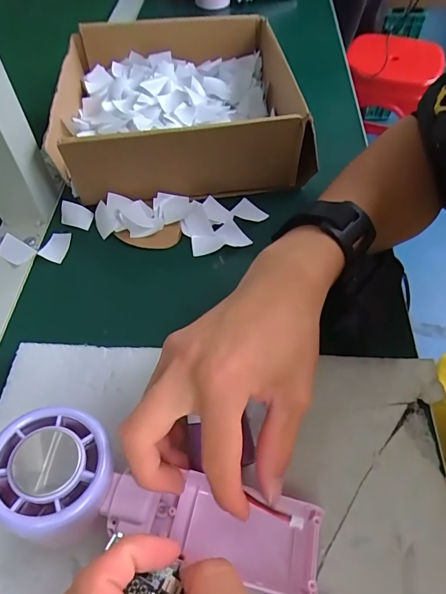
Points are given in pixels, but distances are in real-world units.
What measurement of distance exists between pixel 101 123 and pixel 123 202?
0.282 feet

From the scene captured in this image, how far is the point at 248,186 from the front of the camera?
380mm

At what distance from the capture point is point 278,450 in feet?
0.679

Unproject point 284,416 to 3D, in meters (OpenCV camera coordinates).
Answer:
(0.031, 0.060, 0.206)

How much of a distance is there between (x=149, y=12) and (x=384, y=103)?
722 mm

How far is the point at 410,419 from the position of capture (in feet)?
0.851

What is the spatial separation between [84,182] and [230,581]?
0.306m

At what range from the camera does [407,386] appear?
273 mm

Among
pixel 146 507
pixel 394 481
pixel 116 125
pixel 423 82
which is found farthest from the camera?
pixel 423 82

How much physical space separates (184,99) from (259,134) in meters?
0.119

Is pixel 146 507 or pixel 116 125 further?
pixel 116 125

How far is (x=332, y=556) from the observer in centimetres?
21.4

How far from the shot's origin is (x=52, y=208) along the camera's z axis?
36.5cm

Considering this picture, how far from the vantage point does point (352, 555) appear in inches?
8.42

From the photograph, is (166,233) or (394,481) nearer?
(394,481)

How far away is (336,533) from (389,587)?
0.107 ft

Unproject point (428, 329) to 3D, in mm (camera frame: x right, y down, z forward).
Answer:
(559, 89, 1118)

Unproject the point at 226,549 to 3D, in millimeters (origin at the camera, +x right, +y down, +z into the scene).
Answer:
(2, 128, 209)

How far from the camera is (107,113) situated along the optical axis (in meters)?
0.389

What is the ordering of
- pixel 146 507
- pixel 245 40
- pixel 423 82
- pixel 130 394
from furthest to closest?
1. pixel 423 82
2. pixel 245 40
3. pixel 130 394
4. pixel 146 507

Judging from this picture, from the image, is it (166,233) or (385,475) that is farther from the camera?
(166,233)

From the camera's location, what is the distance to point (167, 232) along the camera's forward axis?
35.5 cm
